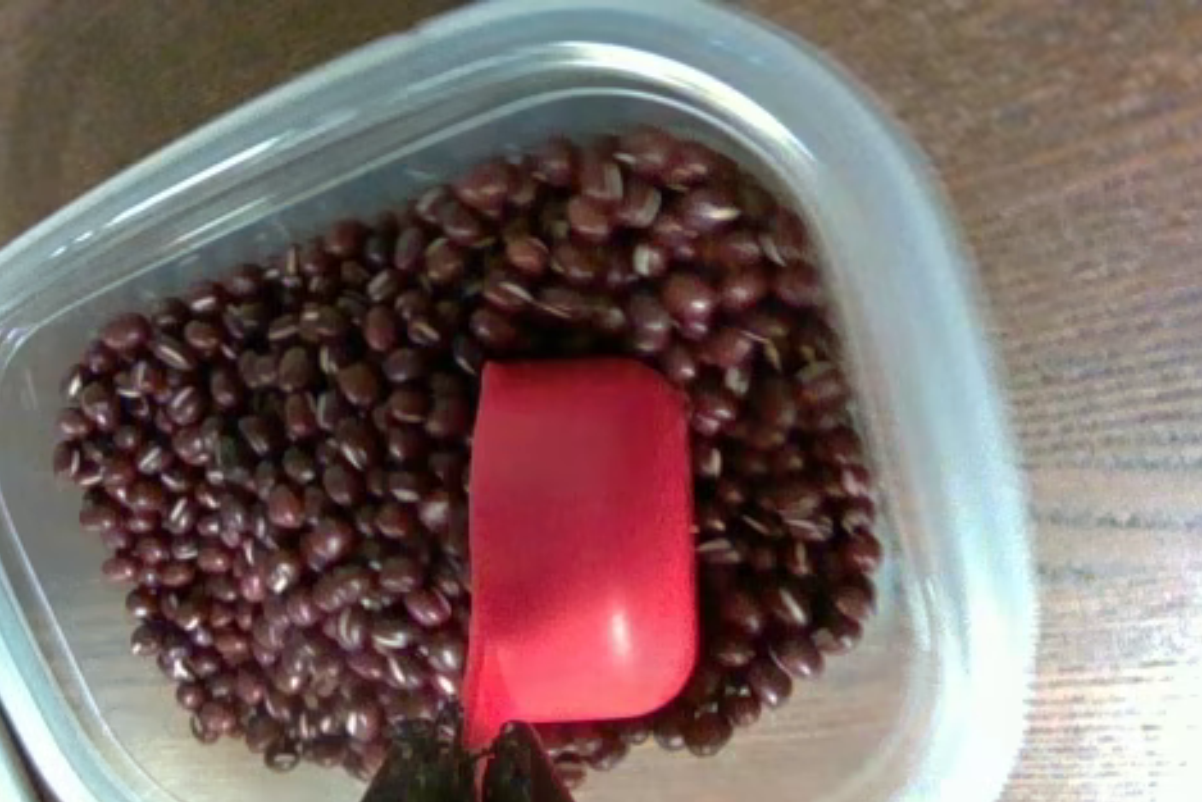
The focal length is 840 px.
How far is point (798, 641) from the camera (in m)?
0.123
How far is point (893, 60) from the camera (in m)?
0.133
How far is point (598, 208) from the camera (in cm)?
11.2
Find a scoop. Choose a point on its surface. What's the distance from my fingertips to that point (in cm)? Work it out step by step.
Where the fingertips would meet: at (480, 765), depth: about 9.5 cm
Scoop: at (583, 636), depth: about 10.7 cm
Forward = object depth - fingertip depth = 10.7 - 9.5 = 1.2 cm
Right of the fingertips: about 1.3 cm
Down from the fingertips: about -1.2 cm
Total distance = sqrt(forward^2 + right^2 + down^2) = sqrt(1.2^2 + 1.3^2 + (-1.2)^2) = 2.1 cm
